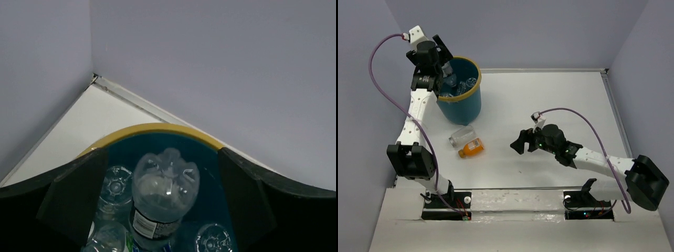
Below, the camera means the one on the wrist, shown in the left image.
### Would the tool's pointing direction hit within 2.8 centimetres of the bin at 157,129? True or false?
false

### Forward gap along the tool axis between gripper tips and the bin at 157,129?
74 millimetres

